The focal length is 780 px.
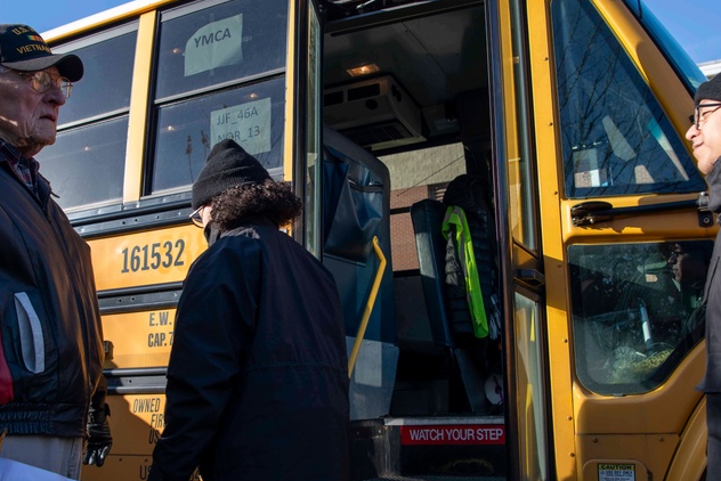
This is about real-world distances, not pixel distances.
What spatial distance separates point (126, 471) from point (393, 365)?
1.49 meters

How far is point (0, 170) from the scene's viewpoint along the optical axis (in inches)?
71.7

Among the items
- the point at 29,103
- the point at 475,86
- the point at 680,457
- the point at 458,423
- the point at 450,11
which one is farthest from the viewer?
the point at 475,86

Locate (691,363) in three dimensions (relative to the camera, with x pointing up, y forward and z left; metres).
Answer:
(-0.38, 2.46, -1.03)

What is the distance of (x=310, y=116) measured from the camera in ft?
9.49

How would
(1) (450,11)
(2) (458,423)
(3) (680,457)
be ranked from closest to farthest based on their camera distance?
(3) (680,457)
(2) (458,423)
(1) (450,11)

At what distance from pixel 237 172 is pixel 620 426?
4.67 feet

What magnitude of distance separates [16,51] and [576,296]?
6.05ft

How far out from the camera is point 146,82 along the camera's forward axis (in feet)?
11.4

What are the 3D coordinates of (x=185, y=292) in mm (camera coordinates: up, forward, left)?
(-135, 2002, 457)

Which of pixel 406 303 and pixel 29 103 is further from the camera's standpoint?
pixel 406 303

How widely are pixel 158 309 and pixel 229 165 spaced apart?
1149 millimetres

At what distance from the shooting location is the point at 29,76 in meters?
1.95

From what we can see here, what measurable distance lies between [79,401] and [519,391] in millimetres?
1207

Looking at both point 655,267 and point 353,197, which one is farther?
point 353,197

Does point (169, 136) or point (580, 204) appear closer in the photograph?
point (580, 204)

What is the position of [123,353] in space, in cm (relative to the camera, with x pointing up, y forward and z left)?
(-48, 324, 101)

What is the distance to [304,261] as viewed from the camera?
221 cm

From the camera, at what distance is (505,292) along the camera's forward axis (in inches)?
86.7

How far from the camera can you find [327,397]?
201cm

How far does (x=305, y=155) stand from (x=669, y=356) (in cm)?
139

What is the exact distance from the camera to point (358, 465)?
3.13 meters

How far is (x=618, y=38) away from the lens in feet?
9.16
